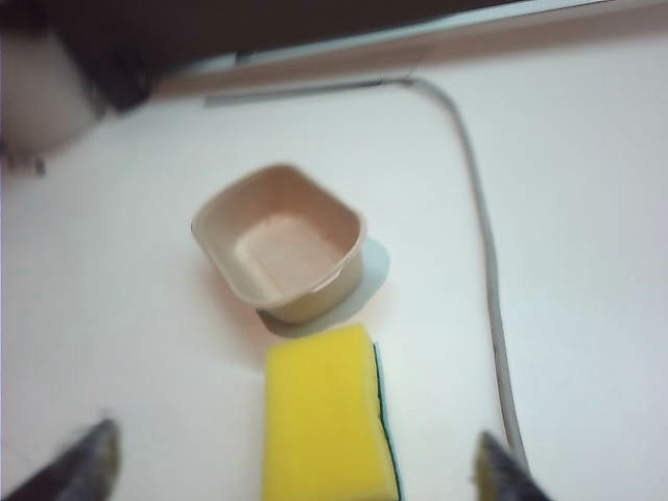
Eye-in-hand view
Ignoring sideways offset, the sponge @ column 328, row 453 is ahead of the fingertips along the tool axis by 3.8 inches.
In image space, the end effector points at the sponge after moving down.
